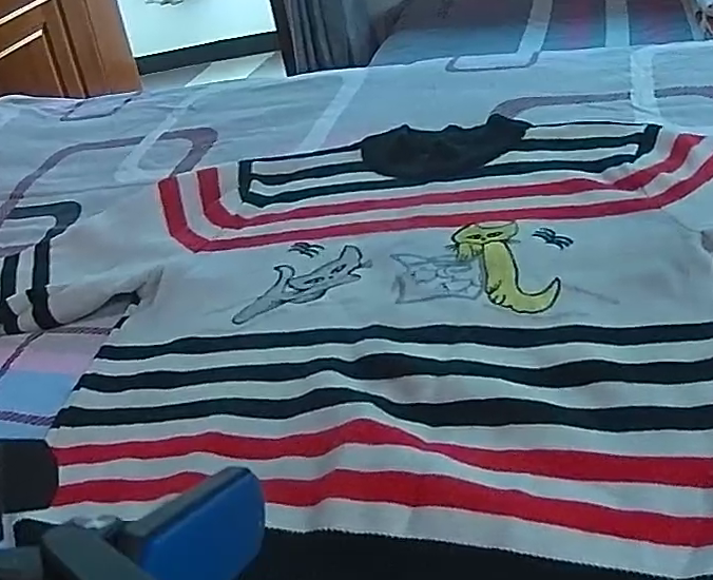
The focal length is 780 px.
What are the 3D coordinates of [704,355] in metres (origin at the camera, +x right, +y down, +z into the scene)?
(0.195, 0.037, 0.413)

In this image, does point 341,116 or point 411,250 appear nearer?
point 411,250

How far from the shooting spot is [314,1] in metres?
2.165

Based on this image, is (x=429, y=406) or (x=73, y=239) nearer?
(x=429, y=406)

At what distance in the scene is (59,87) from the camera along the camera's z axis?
238.8 cm

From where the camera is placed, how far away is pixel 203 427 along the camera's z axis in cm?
47.3

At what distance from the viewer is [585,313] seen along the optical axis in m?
0.471

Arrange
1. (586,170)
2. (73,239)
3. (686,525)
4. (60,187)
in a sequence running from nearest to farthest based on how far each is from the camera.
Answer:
(686,525) → (586,170) → (73,239) → (60,187)

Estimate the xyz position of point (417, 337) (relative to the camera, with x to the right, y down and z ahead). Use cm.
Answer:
(3.8, 3.0, 49.3)

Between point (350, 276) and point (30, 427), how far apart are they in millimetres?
257

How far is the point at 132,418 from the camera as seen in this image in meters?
0.499

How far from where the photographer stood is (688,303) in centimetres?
45.1

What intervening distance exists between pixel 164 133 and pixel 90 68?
1.849 metres

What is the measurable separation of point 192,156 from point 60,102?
39.6 centimetres

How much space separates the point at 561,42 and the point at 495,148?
1.161 metres

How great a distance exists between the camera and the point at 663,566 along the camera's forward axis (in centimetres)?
31.6

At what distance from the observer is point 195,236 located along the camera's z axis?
67.8 cm

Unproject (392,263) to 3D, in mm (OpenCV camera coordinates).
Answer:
(26, -19, 573)

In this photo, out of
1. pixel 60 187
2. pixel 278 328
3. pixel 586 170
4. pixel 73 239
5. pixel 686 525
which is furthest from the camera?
pixel 60 187

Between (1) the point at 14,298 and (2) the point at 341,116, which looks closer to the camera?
(1) the point at 14,298

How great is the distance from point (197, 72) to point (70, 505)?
141.51 inches

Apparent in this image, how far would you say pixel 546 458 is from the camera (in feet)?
1.270

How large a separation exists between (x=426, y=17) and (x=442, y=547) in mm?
1869
